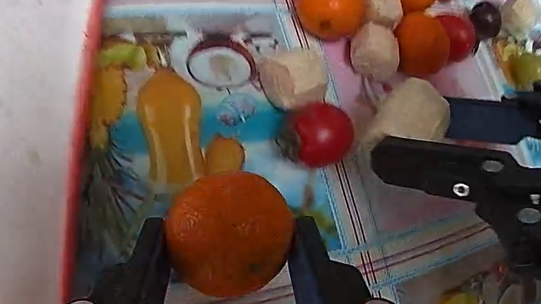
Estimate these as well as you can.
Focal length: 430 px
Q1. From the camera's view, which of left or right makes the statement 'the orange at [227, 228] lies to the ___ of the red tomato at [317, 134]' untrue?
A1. right

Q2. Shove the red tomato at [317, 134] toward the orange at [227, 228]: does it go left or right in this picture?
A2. left

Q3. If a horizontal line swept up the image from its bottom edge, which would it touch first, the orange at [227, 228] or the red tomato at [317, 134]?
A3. the orange

